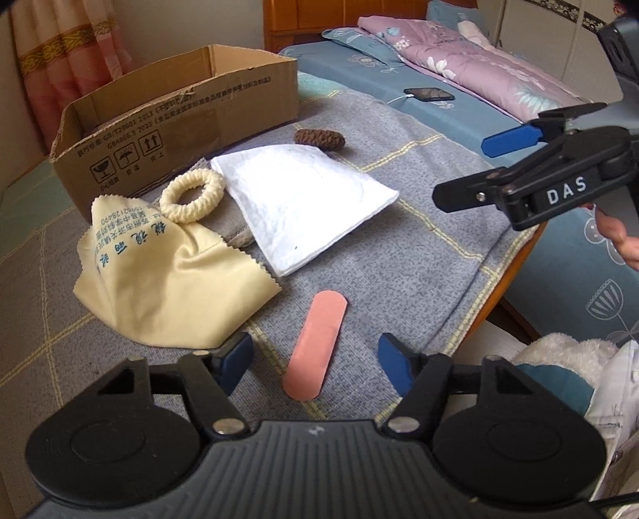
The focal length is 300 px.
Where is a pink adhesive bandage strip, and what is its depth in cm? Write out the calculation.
Pixel: (307, 368)
Opposite edges: (297, 339), (332, 351)
Span in the image = sqrt((332 - 297)**2 + (351 - 339)**2) = 37 px
Physical span ~ 2.0 cm
Distance from the camera = focal length * physical span / span in the image = 300 * 2.0 / 37 = 16.2 cm
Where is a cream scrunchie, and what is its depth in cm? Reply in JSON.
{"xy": [180, 213], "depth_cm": 17.4}
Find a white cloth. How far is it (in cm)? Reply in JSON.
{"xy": [300, 201], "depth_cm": 19.7}
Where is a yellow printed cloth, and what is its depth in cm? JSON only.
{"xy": [165, 283], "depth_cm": 17.1}
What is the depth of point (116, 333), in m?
0.160
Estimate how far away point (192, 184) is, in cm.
19.2
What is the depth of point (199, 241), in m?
0.184
